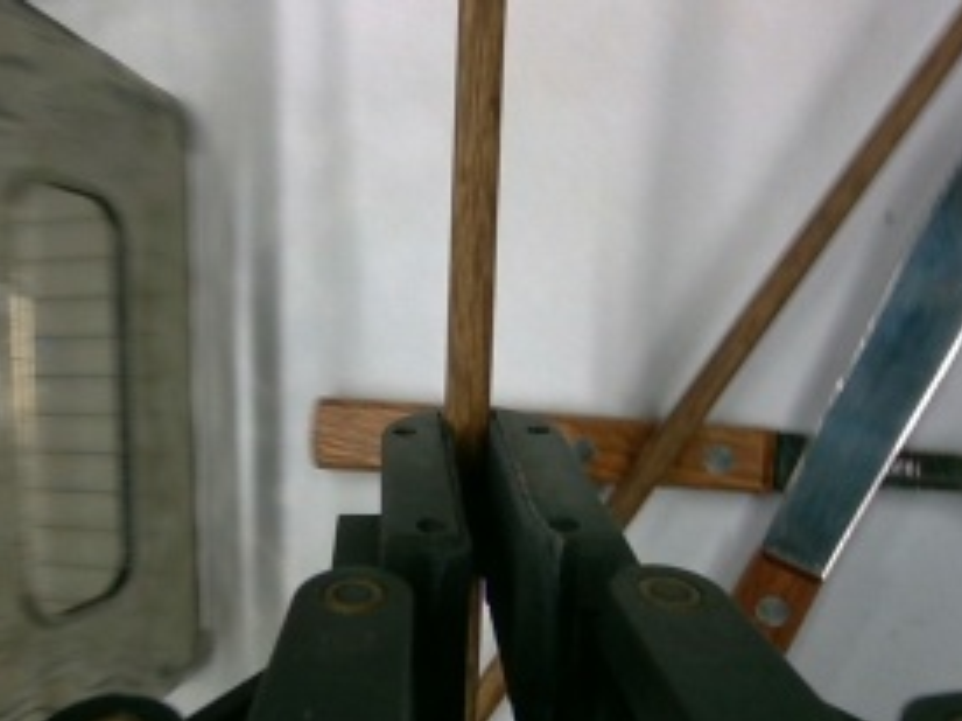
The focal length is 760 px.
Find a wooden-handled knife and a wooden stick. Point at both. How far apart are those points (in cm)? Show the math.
Wooden-handled knife: at (949, 271), depth ~ 13.9 cm
Wooden stick: at (477, 327), depth ~ 9.7 cm
Gap across the image ~ 9.3 cm
Depth gap = 13.9 - 9.7 = 4.2 cm
Straight-line distance = sqrt(gap across the image**2 + depth gap**2) = sqrt(9.3**2 + 4.2**2) = 10.2 cm
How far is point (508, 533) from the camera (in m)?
0.086
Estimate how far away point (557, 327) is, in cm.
16.8
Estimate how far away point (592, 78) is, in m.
0.162
